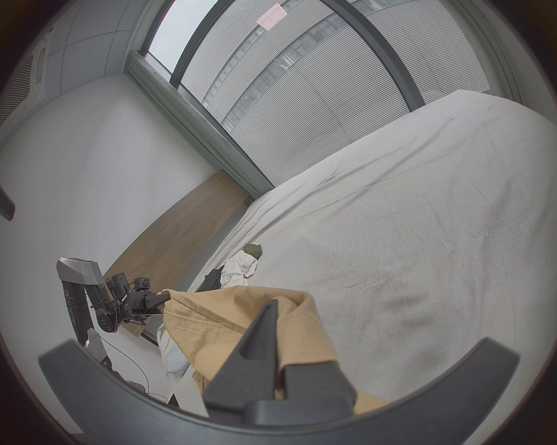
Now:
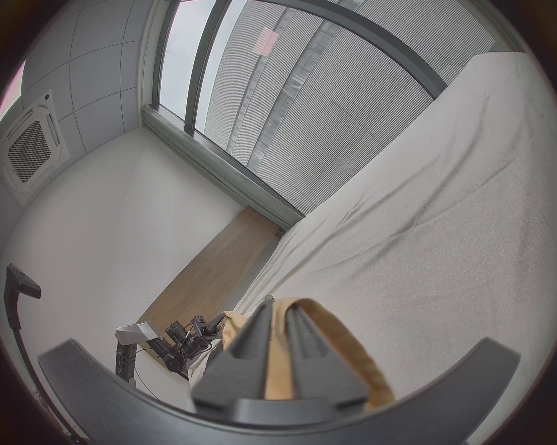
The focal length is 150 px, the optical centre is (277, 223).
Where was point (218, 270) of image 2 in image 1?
[187, 227]
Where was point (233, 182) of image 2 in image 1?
[212, 143]
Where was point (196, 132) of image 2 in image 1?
[181, 87]
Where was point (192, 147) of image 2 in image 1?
[175, 101]
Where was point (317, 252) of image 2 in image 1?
[297, 206]
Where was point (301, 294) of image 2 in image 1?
[287, 234]
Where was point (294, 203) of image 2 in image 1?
[267, 174]
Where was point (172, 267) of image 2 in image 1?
[139, 222]
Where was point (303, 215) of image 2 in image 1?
[273, 186]
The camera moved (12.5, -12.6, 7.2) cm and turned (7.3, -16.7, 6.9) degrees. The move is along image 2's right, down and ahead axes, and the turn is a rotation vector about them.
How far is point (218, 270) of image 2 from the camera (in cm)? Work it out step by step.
Match in image 1: (187, 227)
Lens distortion: too large to triangulate
Depth by eye ≈ 108.8 cm
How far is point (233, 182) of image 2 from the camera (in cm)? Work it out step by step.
Match in image 1: (212, 143)
Lens distortion: too large to triangulate
Depth by eye ≈ 135.2 cm
